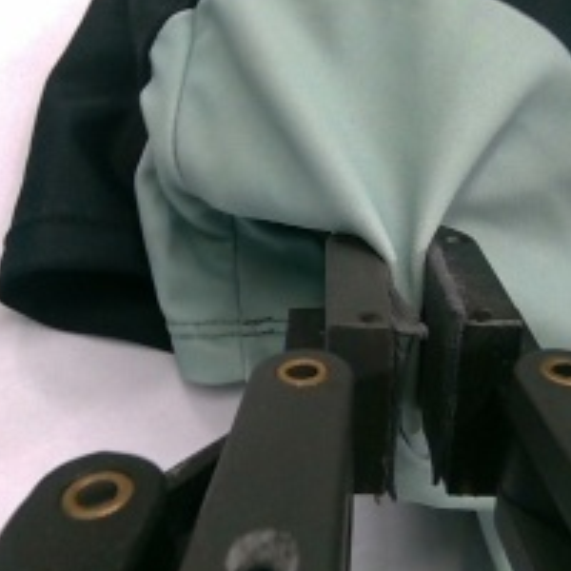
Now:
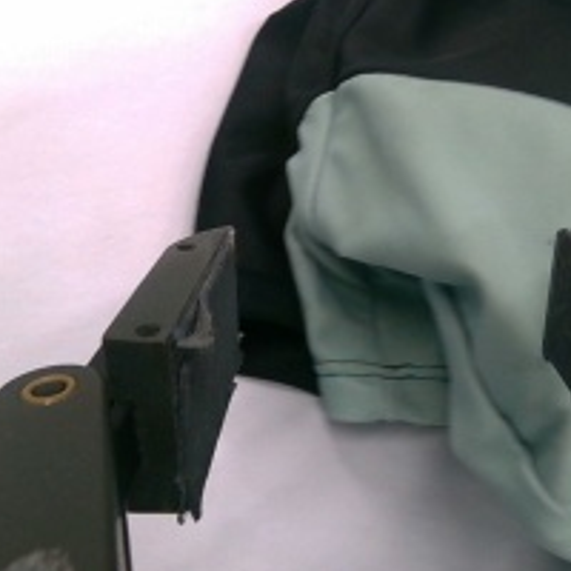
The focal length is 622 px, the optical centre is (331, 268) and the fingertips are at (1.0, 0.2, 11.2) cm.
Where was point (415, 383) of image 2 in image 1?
[274, 339]
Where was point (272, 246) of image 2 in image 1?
[116, 194]
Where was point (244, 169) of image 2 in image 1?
[82, 113]
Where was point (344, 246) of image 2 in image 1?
[212, 196]
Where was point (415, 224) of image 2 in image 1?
[289, 164]
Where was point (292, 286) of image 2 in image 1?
[140, 237]
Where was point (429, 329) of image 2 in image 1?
[290, 276]
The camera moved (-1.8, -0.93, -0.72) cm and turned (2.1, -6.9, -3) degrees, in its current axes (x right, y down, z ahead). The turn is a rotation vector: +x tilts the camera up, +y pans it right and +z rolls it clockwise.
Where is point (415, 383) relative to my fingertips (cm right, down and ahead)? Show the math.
Match in image 1: (274, 339)
Lens distortion: small
Without the rotation = (274, 339) rotated by (-2.1, 6.9, 3) degrees = (345, 361)
Shift in x = 345 - 415 = -70 px
Pixels from centre = 345 - 331 = 14 px
Depth = (focal length * move right - pixels from centre * move ahead) / shift = (622 * (-1.8) - 14 * (-0.72)) / (-70) = (-1119.6 - (-10.08)) / (-70) = -1109.52 / (-70) = 15.9 cm
Right of the camera = (x - centre x) * depth / focal length = (415 - 331) * 15.9 / 622 = 2.1 cm
Down from the camera = (y - centre y) * depth / focal length = (383 - 268) * 15.9 / 622 = 2.9 cm
Offset = (right, down, depth) - fingertips = (2.1, 2.9, 15.9) - (1.0, 0.2, 11.2) = (1.1, 2.7, 4.7) cm
Between the fingers? no
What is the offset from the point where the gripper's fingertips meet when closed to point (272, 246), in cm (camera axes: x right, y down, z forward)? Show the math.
Match in image 1: (116, 194)
Lens distortion: small
Without the rotation = (116, 194) rotated by (-2.1, 6.9, 3) degrees = (201, 210)
Shift in x = 201 - 272 = -71 px
Pixels from centre = 201 - 331 = -130 px
Depth = (focal length * move right - pixels from centre * move ahead) / shift = (622 * (-1.8) - (-130) * (-0.72)) / (-71) = (-1119.6 - 93.6) / (-71) = -1213.2 / (-71) = 17.1 cm
Right of the camera = (x - centre x) * depth / focal length = (272 - 331) * 17.1 / 622 = -1.6 cm
Down from the camera = (y - centre y) * depth / focal length = (246 - 268) * 17.1 / 622 = -0.6 cm
Offset = (right, down, depth) - fingertips = (-1.6, -0.6, 17.1) - (1.0, 0.2, 11.2) = (-2.6, -0.8, 5.9) cm
Between the fingers? no
